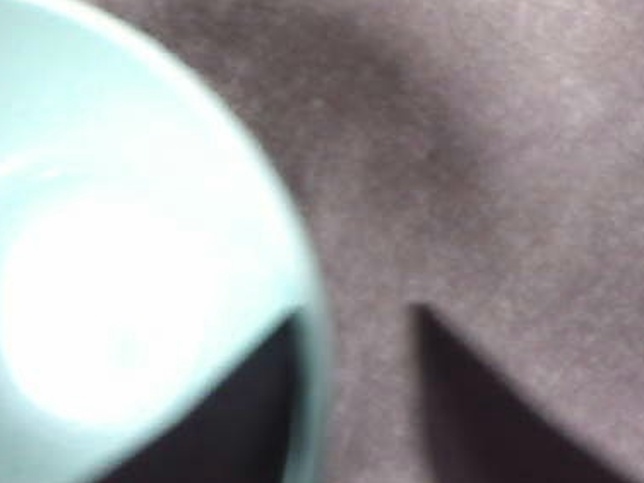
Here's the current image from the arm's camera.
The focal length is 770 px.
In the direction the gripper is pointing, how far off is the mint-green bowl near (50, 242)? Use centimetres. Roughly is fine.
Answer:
About 4 centimetres along the axis.
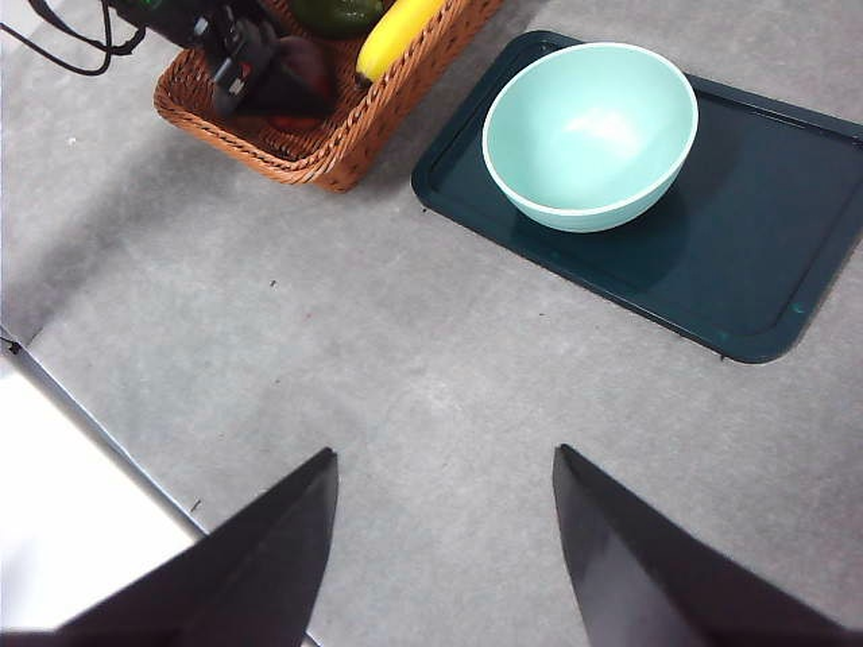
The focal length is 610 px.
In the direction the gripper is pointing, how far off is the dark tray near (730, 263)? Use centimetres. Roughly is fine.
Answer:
About 23 centimetres along the axis.
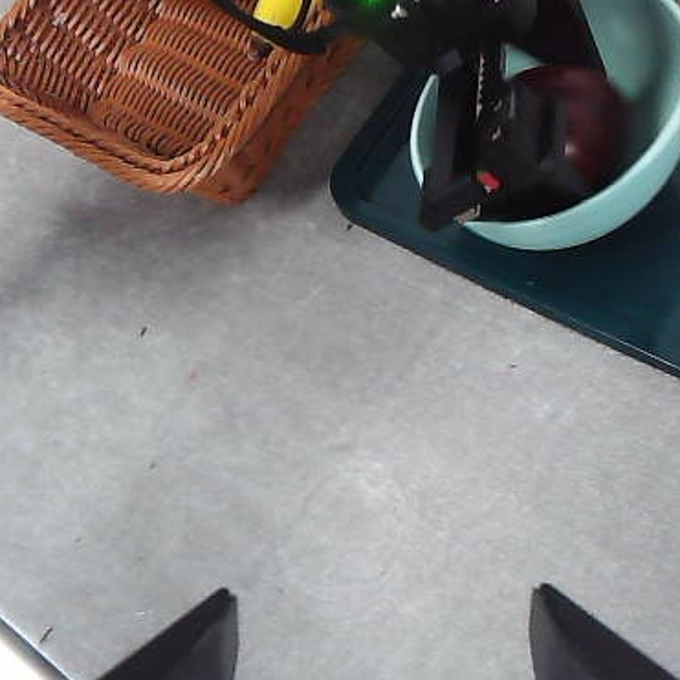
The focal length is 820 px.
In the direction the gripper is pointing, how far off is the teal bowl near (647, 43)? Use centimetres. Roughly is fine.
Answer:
About 27 centimetres along the axis.
